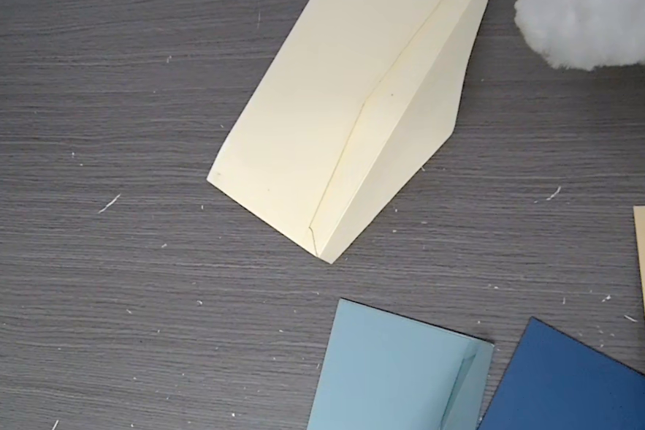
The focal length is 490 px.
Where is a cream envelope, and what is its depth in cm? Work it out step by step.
Pixel: (349, 115)
Edges: (280, 48), (441, 144)
Apparent size = √((441 - 280)² + (144 - 48)²) = 187 px
Real size ≈ 14.7 cm
Distance = focal length × real size / apparent size = 490 × 14.7 / 187 = 38.5 cm
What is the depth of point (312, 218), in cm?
36.8
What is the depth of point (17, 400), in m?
0.408
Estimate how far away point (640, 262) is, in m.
0.317
